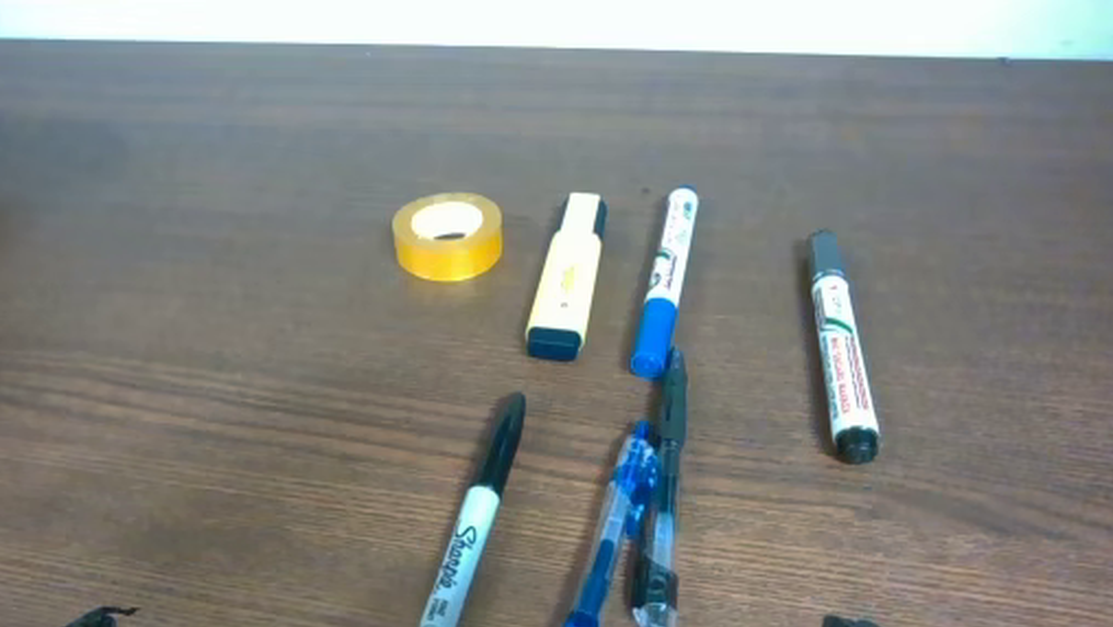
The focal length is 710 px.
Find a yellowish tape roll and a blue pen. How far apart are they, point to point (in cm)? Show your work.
Yellowish tape roll: pixel (445, 222), depth ~ 37.5 cm
Blue pen: pixel (629, 489), depth ~ 25.9 cm
Gap across the image ~ 14.4 cm
Depth gap = 37.5 - 25.9 = 11.6 cm
Total distance = sqrt(gap across the image**2 + depth gap**2) = sqrt(14.4**2 + 11.6**2) = 18.5 cm
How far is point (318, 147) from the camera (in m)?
0.468
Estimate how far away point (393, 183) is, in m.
0.432
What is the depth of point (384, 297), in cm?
35.6
